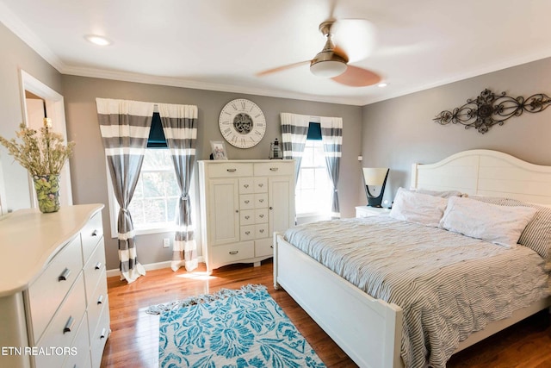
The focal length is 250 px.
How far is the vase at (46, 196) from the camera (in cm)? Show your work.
Opposite edges: (46, 175), (46, 213)
Real span ≈ 25.4 cm
Apparent span = 213 - 175 = 38 px
Distance from the camera = focal length * real span / apparent span = 250 * 25.4 / 38 = 167.1 cm
